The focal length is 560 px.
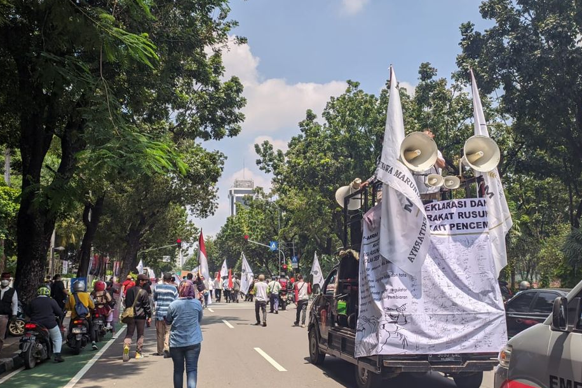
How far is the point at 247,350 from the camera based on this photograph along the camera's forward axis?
13.4 meters

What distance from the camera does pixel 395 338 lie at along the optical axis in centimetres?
752

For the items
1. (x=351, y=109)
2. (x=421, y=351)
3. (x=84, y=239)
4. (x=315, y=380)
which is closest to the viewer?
(x=421, y=351)

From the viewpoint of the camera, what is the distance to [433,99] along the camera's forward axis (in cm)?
2855

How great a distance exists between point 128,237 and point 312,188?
39.5 feet

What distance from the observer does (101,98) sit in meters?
10.8

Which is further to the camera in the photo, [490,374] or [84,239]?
[84,239]

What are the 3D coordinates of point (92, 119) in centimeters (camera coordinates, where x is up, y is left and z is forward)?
(137, 364, 1043)

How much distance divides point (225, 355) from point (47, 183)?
6.39m

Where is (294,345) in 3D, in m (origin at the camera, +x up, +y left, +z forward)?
(-3.88, -0.09, 14.32)

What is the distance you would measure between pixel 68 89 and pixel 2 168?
30751mm

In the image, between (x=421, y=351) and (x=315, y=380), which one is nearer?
(x=421, y=351)

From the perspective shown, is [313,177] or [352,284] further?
[313,177]

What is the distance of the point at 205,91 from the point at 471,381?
18.6 meters

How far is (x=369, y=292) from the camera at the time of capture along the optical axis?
25.8 ft

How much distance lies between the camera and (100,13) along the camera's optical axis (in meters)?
9.31

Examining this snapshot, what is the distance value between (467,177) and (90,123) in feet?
22.1

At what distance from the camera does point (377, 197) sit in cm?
943

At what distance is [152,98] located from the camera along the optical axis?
50.2ft

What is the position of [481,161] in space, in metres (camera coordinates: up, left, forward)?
(0.47, -2.82, 8.30)

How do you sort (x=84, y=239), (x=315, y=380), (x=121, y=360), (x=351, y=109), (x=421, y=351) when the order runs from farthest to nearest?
(x=351, y=109)
(x=84, y=239)
(x=121, y=360)
(x=315, y=380)
(x=421, y=351)

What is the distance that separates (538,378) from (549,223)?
40.7m

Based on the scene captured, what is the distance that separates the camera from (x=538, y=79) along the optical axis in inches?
826
